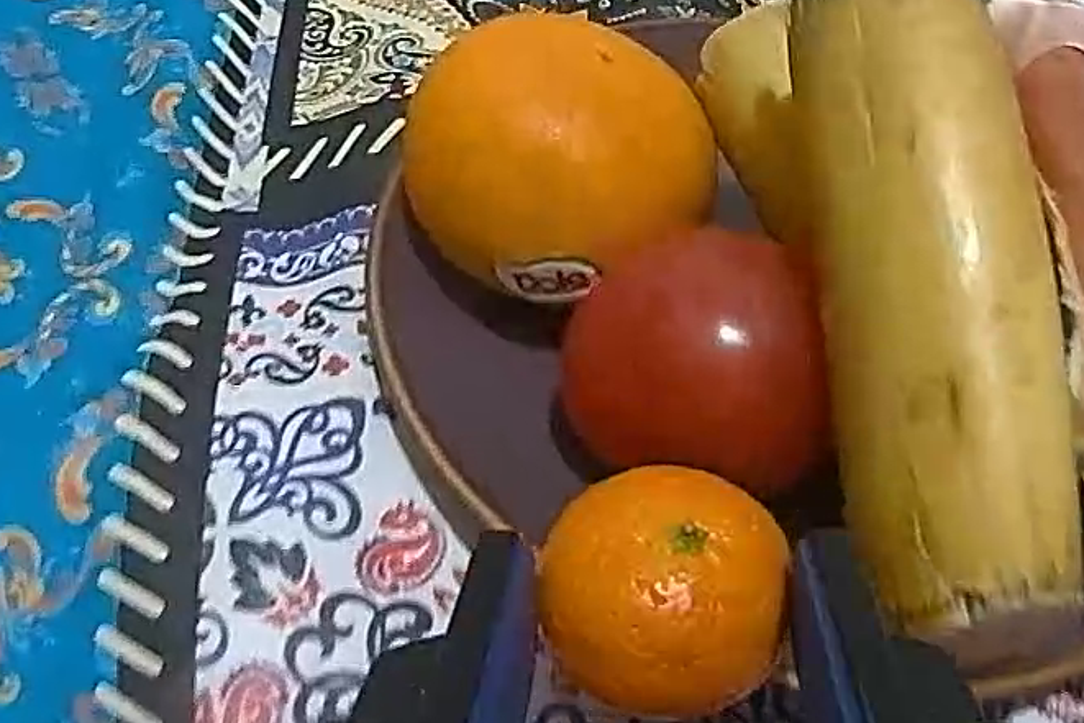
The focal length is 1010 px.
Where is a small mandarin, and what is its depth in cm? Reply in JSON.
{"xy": [651, 633], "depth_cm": 11.8}
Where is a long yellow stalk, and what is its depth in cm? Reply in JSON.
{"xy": [930, 297], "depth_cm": 13.4}
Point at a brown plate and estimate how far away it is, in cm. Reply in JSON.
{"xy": [420, 379], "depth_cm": 17.3}
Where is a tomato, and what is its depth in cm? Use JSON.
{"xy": [699, 363], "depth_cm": 15.5}
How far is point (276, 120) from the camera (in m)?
0.237
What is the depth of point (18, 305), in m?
0.178
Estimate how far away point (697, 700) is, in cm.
12.0
